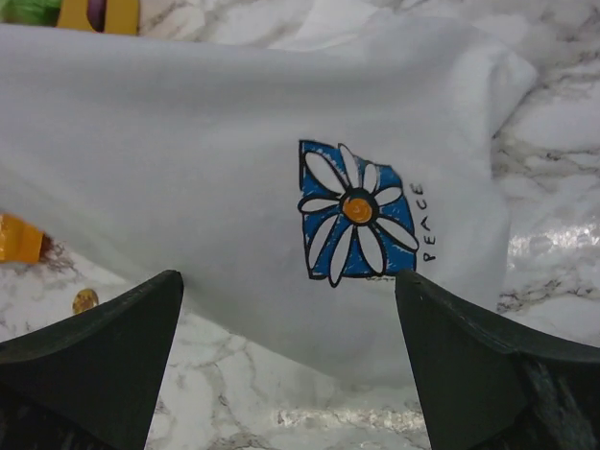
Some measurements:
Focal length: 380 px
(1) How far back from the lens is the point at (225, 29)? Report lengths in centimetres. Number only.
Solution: 46.8
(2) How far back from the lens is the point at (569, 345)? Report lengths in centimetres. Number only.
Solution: 7.0
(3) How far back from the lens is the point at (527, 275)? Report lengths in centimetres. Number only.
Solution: 27.6
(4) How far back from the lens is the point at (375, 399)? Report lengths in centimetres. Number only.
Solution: 31.3
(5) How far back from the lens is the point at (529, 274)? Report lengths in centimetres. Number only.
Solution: 27.6
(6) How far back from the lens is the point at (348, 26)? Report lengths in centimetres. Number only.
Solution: 38.4
